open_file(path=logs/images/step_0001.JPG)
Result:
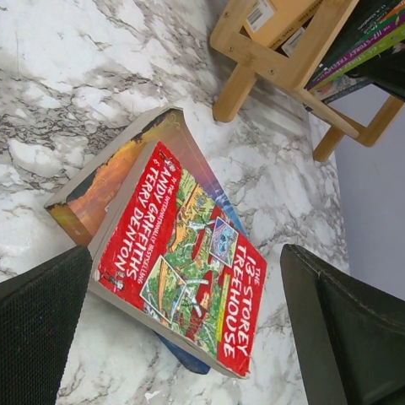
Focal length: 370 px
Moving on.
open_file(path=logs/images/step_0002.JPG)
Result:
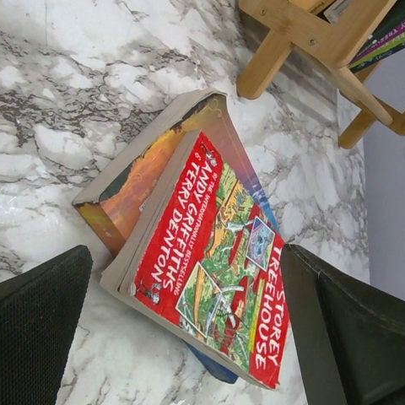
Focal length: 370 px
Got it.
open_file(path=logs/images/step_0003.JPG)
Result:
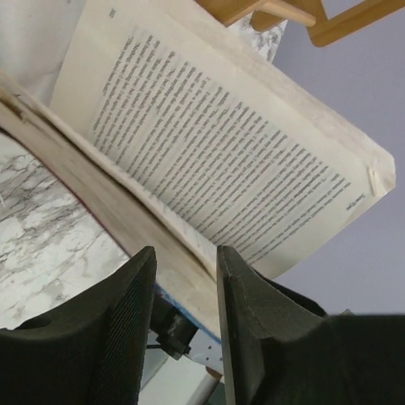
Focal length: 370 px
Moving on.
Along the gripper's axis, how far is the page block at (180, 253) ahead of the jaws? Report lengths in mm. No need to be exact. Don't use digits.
six millimetres
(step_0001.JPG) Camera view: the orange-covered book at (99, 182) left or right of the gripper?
left
